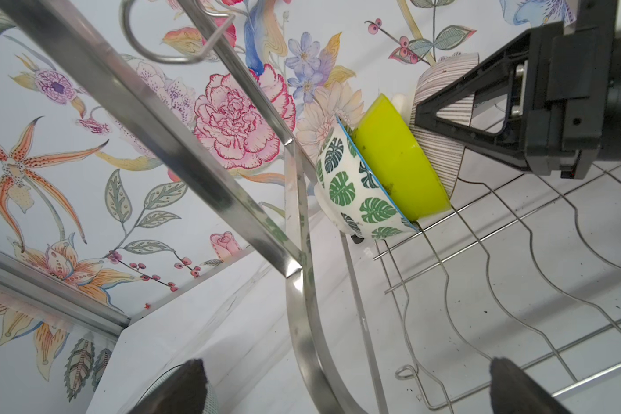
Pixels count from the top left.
Q1. Should the hand be moved left or right to match up with the dish rack at (312, 354)?
A1. That's left.

Q2. remaining TCP advance to the dish rack at (312, 354)?
A2. About 1.3 inches along the axis.

